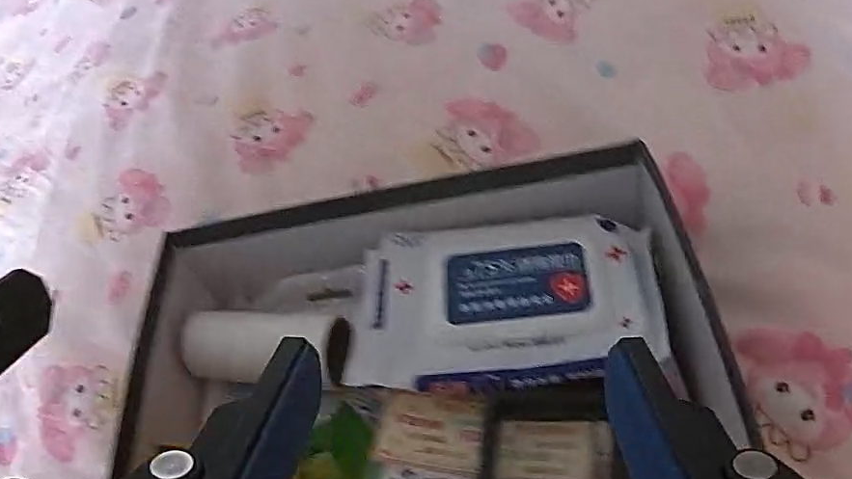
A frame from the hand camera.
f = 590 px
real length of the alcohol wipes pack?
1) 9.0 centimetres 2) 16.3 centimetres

2

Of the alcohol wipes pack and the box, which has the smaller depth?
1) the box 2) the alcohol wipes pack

2

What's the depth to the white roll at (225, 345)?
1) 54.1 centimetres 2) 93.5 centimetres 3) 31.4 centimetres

3

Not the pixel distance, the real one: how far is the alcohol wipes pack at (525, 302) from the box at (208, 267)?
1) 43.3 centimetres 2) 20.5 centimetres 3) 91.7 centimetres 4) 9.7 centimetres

2

